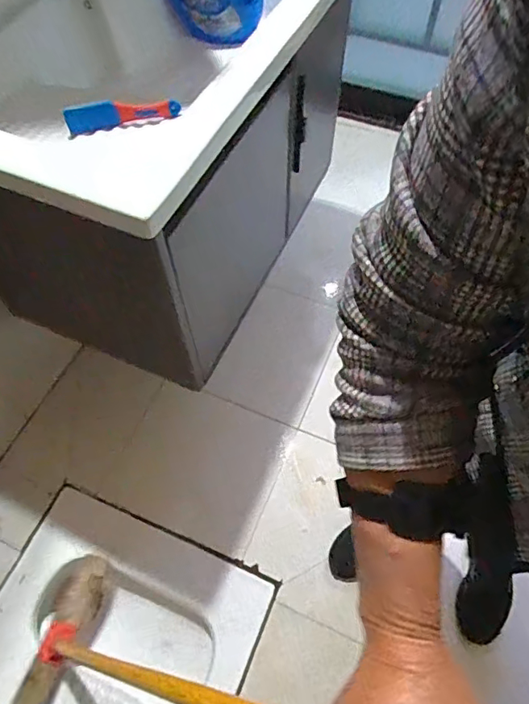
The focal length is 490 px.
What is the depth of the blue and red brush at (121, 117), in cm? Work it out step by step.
Edge pixels: (65, 124), (178, 102)
True size across the view: about 15.8 cm
Size in pixels = sqrt((178 - 65)^2 + (124 - 102)^2) = 115 px
Distance from the camera = focal length * true size / size in pixels = 490 * 15.8 / 115 = 67.3 cm
